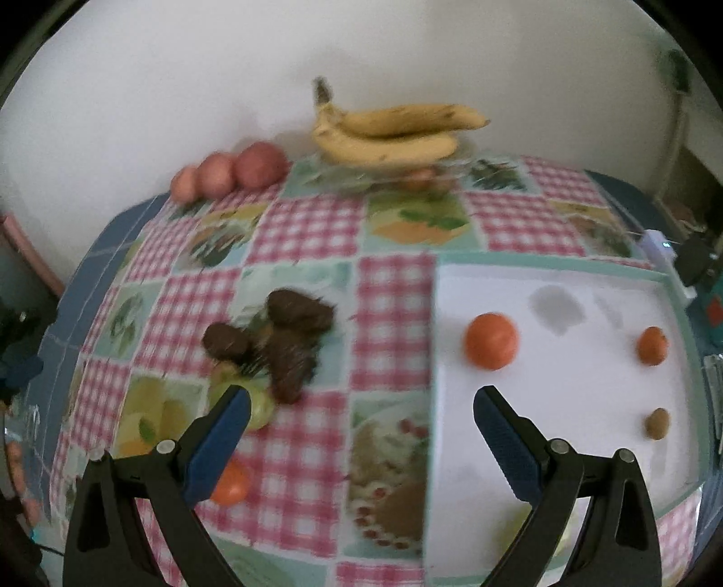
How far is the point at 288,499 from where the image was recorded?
15.2 cm

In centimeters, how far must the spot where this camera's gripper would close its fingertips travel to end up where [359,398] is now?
6.4

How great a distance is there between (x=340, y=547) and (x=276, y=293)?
0.627 feet

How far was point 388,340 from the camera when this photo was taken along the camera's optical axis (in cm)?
21.0

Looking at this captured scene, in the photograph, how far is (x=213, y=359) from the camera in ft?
0.668

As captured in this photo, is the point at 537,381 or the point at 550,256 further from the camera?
the point at 550,256

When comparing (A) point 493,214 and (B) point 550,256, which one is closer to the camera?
(B) point 550,256

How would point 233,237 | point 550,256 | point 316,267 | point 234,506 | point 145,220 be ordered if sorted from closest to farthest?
point 234,506, point 550,256, point 316,267, point 233,237, point 145,220

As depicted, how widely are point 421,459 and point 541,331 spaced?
0.443ft

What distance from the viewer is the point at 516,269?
20.6 cm

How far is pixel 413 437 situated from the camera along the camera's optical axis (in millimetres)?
168

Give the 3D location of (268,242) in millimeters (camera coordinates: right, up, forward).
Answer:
(-100, 74, 286)

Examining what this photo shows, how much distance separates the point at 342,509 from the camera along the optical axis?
0.479ft

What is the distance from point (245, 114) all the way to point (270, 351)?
0.415 m

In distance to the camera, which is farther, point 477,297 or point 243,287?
point 243,287

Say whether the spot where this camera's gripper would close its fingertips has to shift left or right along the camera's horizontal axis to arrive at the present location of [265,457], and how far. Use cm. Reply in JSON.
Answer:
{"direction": "left", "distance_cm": 6.9}

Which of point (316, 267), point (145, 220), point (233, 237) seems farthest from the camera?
point (145, 220)

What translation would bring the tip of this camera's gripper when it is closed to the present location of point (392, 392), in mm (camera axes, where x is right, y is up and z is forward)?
(21, -21, 58)

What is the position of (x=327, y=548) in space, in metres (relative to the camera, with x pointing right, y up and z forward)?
(-0.021, -0.155, 0.130)

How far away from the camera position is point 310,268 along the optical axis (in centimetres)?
25.6

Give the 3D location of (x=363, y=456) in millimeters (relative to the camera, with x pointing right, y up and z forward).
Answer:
(2, -97, 165)

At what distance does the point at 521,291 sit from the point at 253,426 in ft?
0.768

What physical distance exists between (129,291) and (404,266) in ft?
1.230

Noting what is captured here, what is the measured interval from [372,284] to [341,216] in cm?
10.3

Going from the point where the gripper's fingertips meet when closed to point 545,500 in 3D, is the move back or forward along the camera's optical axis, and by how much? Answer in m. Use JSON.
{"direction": "back", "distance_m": 0.085}

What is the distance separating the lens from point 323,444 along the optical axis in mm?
172

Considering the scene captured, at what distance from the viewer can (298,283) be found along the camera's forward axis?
0.250 meters
